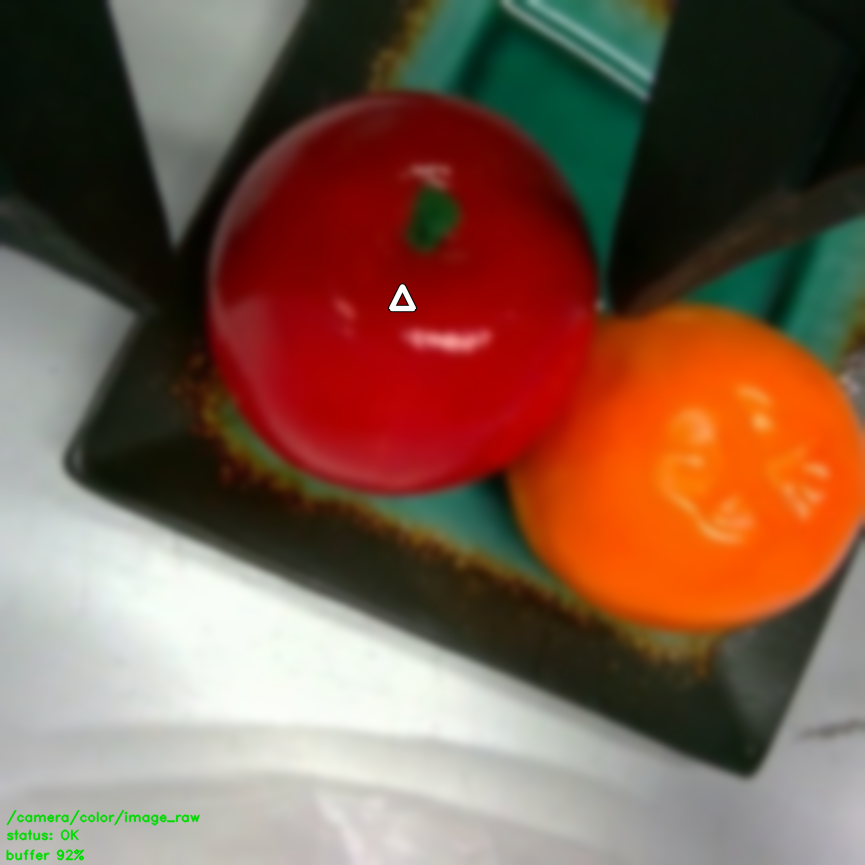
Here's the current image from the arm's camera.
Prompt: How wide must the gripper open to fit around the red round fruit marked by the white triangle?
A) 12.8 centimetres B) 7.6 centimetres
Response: B

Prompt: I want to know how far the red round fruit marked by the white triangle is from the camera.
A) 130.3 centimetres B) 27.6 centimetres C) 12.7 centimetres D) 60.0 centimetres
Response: C

